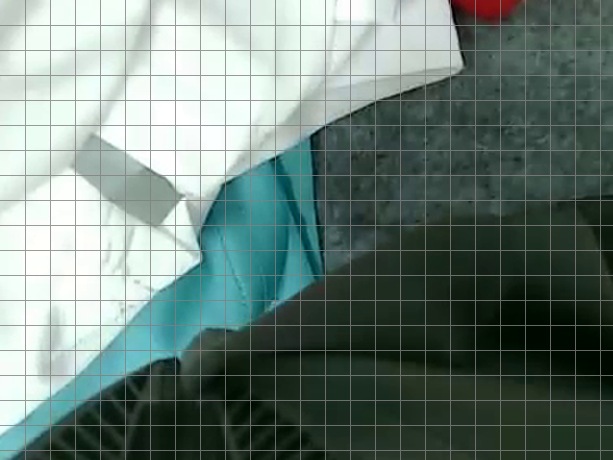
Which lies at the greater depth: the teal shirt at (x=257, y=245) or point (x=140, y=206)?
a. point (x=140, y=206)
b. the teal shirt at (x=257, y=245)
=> b. the teal shirt at (x=257, y=245)
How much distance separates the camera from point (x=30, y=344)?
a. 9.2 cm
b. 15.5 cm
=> b. 15.5 cm
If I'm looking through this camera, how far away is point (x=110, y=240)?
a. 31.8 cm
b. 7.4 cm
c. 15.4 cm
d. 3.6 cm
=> c. 15.4 cm
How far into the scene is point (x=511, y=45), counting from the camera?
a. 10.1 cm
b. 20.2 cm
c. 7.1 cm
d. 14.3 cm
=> b. 20.2 cm
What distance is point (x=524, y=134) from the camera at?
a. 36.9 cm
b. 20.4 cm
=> b. 20.4 cm
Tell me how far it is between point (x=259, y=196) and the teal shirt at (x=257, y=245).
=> 1.2 cm
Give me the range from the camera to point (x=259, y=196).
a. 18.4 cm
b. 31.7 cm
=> a. 18.4 cm
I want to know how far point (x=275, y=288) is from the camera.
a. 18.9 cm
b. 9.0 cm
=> a. 18.9 cm
